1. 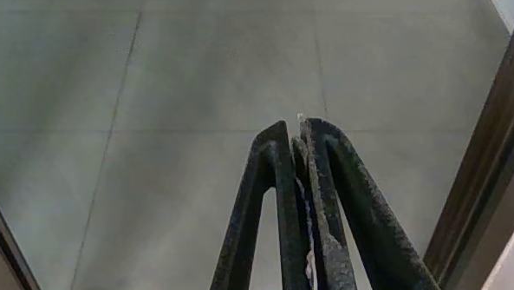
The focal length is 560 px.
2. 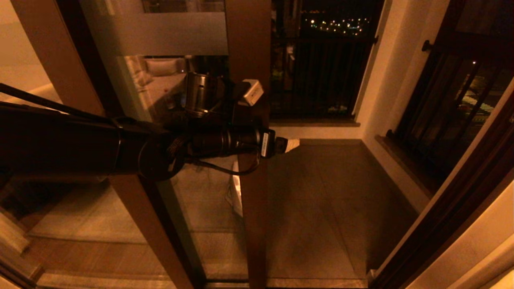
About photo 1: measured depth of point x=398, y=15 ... 171 centimeters
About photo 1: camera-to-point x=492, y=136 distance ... 58 centimeters
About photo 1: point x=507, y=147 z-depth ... 56 centimeters
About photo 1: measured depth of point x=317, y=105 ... 146 centimeters
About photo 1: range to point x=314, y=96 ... 148 centimeters
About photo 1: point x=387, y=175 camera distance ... 131 centimeters
